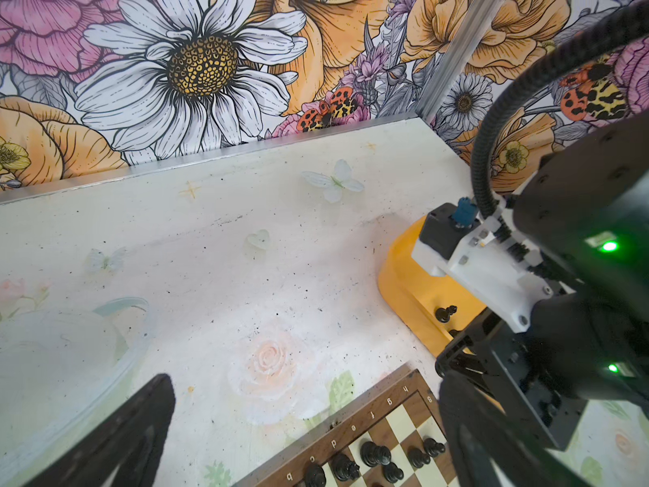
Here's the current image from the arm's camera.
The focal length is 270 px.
Prompt: How far does pixel 291,419 lie from the point of view of this shot (meters)?
Response: 0.302 m.

Prompt: How far does pixel 563,226 lie from the point of view of this shot (meters)?
Response: 0.114 m.

Prompt: How far does pixel 33,124 lie from the point of view of this shot (meters)?
Response: 0.326 m.

Prompt: How far does pixel 286,153 lie from the point of view of this shot (meters)?
Response: 0.520 m.

Prompt: How far does pixel 609,19 lie from the point of view of this shot (meters)?
Response: 0.081 m.

Prompt: How far does pixel 188,97 lie from the point of view of this shot (meters)?
Response: 0.405 m.

Prompt: Looking at this photo, what's the depth of pixel 480,408 (meters)?
Response: 0.079 m.

